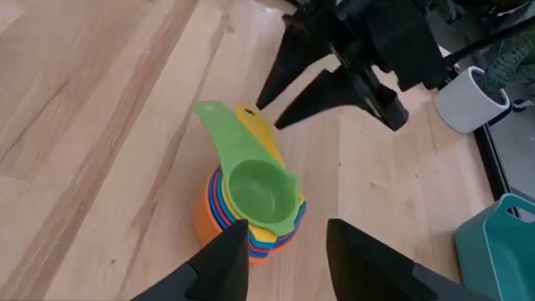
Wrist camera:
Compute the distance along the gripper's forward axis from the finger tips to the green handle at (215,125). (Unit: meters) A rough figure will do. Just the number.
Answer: 0.18
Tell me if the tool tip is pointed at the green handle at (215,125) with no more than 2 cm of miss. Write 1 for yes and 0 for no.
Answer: 0
